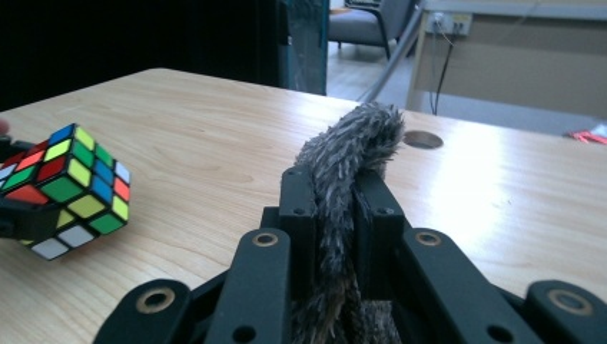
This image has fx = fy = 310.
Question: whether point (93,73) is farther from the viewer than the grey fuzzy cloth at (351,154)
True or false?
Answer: True

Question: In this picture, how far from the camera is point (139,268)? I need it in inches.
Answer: I'd say 8.4 in.

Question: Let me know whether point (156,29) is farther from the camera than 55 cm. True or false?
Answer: True

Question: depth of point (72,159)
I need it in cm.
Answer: 18.6 cm, roughly.

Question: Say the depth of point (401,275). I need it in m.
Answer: Its depth is about 0.069 m.

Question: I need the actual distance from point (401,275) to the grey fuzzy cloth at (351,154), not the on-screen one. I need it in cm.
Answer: It's about 3.7 cm.

